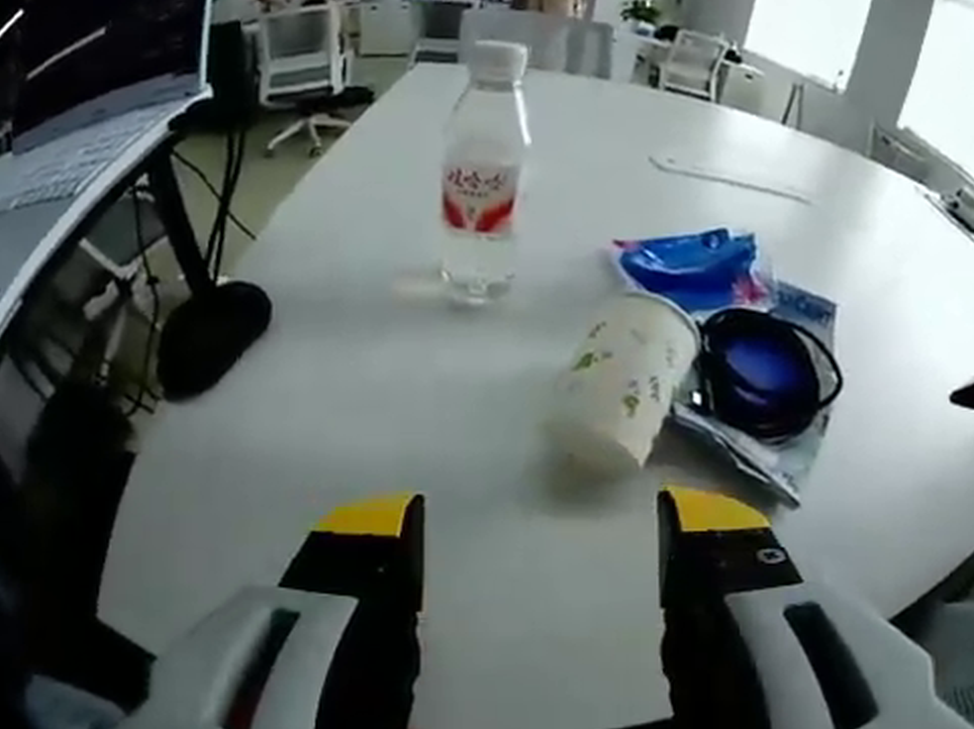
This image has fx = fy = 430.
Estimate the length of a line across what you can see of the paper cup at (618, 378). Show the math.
Actual size ≈ 5.3 cm
Edges: (573, 357), (671, 404)
Apparent size = √((671 - 573)² + (404 - 357)²) = 109 px
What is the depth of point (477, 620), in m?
0.149
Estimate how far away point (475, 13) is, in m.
0.931
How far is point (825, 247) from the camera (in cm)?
46.5
